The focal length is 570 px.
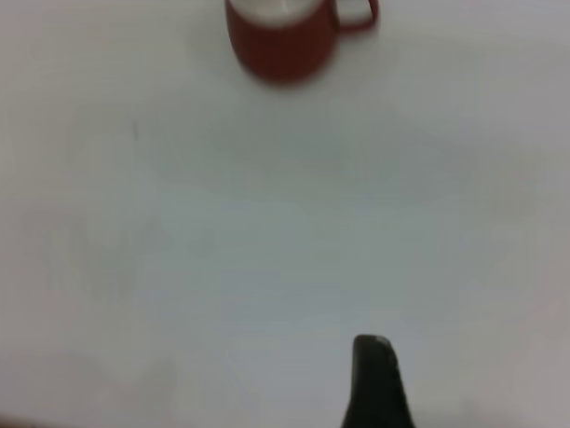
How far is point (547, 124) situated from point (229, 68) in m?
0.268

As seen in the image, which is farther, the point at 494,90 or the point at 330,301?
the point at 494,90

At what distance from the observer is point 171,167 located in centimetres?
48.2

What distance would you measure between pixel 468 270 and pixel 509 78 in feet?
0.548

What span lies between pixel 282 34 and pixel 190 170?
0.453 feet

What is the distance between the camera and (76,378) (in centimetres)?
43.9

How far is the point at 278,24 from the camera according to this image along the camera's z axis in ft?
1.337

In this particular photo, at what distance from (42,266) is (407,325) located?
298 millimetres

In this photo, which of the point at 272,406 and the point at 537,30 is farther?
the point at 537,30

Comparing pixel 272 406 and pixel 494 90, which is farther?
pixel 494 90

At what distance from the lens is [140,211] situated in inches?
18.64

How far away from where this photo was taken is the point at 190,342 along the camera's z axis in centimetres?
43.8

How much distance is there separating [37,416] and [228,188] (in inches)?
9.06

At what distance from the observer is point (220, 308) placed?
44.3cm

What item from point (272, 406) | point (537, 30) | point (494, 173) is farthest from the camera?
point (537, 30)

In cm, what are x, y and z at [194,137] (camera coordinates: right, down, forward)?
(-7.8, -6.6, 48.8)

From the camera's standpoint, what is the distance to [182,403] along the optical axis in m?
0.425

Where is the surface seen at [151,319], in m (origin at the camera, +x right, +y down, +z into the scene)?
(-0.106, 0.083, 0.446)

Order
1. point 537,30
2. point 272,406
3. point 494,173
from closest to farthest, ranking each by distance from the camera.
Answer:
point 272,406
point 494,173
point 537,30

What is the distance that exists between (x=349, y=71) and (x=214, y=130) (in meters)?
0.127

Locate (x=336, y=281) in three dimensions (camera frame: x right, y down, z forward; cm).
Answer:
(4.0, 5.2, 44.0)

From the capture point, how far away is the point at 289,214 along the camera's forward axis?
1.507 feet

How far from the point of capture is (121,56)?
0.518 metres
